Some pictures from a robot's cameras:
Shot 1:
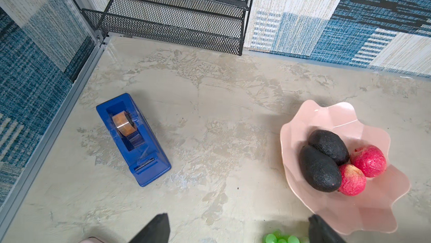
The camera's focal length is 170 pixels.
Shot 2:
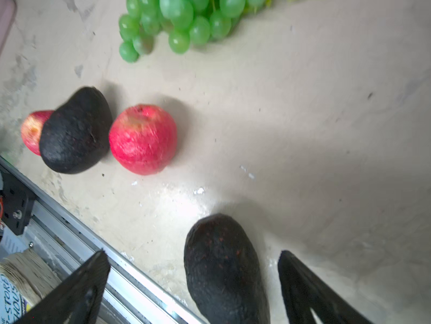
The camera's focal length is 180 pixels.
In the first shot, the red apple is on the right.
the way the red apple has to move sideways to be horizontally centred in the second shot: right.
